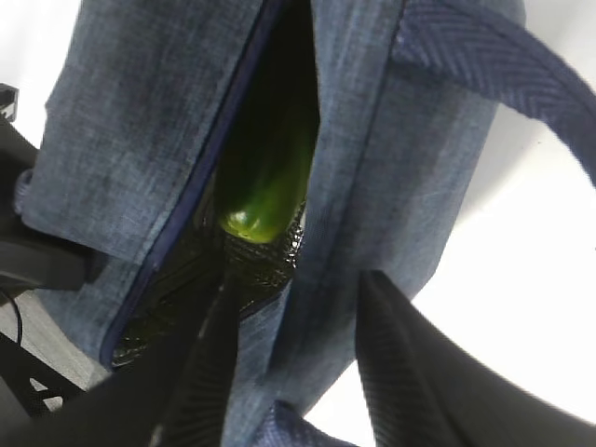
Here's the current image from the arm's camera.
By my estimate, the cucumber at (265, 191) is 21.4 cm from the camera.
The vector from the cucumber at (265, 191) to pixel (39, 247) has a length of 9.7 cm.
Out of pixel (35, 29) and pixel (39, 247), closest to the camera is pixel (39, 247).
The photo places pixel (58, 248) at a depth of 18.8 cm.
Comparing pixel (208, 162) and pixel (6, 28), the more distant object is pixel (6, 28).
Looking at pixel (532, 214) and pixel (239, 383), the one further back is pixel (532, 214).
The segment joining pixel (239, 383) and pixel (532, 214) has a length of 19.8 cm.
